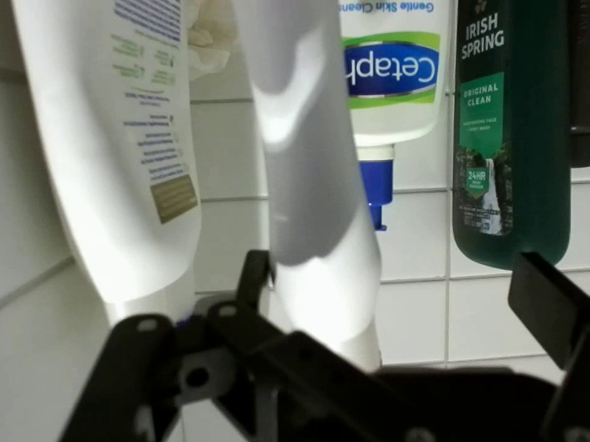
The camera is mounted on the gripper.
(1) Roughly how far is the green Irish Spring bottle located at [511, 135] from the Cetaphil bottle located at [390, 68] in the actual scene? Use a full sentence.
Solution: A string stretched from the green Irish Spring bottle located at [511, 135] to the Cetaphil bottle located at [390, 68] would measure 8.4 centimeters.
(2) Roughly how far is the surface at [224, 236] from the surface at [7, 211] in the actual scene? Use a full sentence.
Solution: A string stretched from the surface at [224, 236] to the surface at [7, 211] would measure 20.2 centimeters.
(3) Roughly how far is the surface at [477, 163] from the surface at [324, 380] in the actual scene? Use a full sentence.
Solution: A string stretched from the surface at [477, 163] to the surface at [324, 380] would measure 25.2 centimeters.
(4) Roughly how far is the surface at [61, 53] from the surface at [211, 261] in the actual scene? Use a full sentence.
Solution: A string stretched from the surface at [61, 53] to the surface at [211, 261] would measure 22.7 centimeters.
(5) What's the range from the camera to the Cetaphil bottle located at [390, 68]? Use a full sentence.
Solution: The camera is separated from the Cetaphil bottle located at [390, 68] by 27.6 centimeters.
